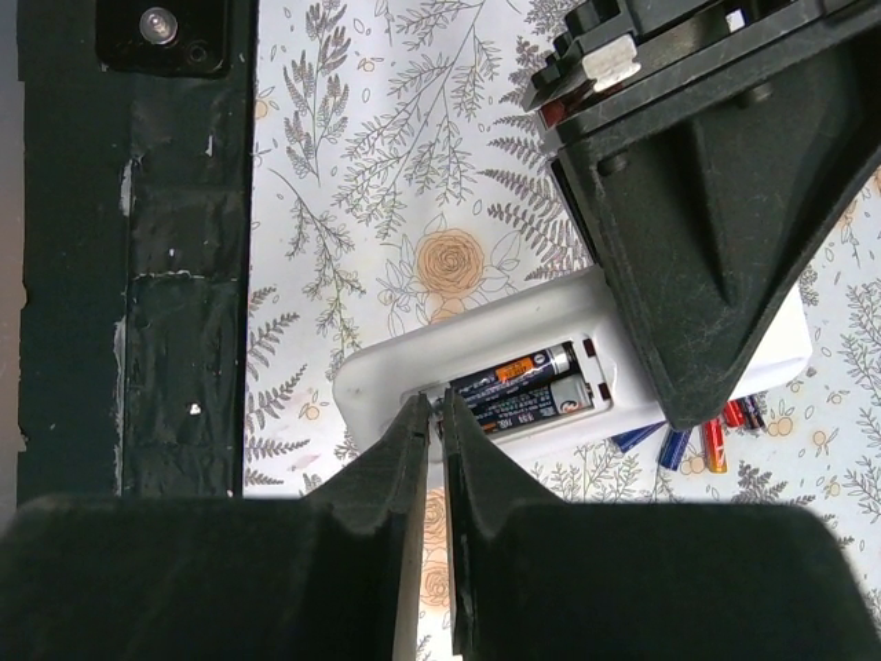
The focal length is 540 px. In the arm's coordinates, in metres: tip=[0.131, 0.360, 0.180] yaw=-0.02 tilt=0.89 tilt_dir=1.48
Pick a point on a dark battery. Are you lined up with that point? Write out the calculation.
Dark battery: at (518, 375)
Where the gripper would land if lowered vertically: (435, 405)
Gap right in the picture ~ 0.022 m
Gap up in the picture ~ 0.008 m
Picture right, in the arm's axes = (cos(yaw), sin(yaw)) = (cos(-0.02), sin(-0.02)) = (1.000, -0.020)
Picture up, in the arm's axes = (-sin(yaw), cos(yaw)) = (0.020, 1.000)
Move = gap right * picture right + gap up * picture up = 0.022 * (1.000, -0.020) + 0.008 * (0.020, 1.000) = (0.022, 0.008) m
Goal = tip + move = (0.131, 0.360) + (0.022, 0.008) = (0.153, 0.368) m
Length of the move = sqrt(0.022**2 + 0.008**2) = 0.023 m
Lined up (within 0.02 m)? 0.023 >= 0.02, so no
